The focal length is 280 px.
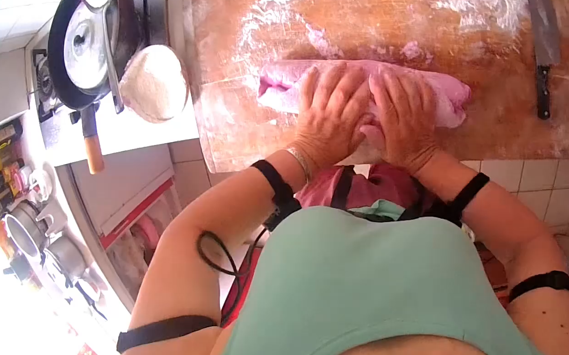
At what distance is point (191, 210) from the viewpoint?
0.339 metres

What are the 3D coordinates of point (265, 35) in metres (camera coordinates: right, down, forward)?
(-0.044, -0.252, 0.457)

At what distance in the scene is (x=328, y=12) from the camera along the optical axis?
1.372 feet

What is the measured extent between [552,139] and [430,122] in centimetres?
34.0

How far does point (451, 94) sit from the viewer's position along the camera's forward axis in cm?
37.1

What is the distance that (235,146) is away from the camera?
0.554 meters

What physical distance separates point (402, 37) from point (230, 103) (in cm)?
33.6

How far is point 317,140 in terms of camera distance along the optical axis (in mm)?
429

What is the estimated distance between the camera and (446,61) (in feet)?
1.313

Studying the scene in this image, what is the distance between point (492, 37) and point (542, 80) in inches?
5.38

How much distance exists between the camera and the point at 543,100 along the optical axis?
35.9 centimetres

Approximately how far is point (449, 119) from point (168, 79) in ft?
1.789

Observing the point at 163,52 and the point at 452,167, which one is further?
the point at 163,52

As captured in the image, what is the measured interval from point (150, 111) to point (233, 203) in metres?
0.336

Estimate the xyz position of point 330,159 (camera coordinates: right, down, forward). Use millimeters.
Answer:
(73, -29, 438)

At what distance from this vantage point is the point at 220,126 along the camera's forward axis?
545 millimetres

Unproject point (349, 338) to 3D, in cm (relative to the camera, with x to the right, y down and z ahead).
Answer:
(4.0, 11.0, 16.5)

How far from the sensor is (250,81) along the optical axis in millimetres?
496

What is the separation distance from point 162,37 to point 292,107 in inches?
14.83
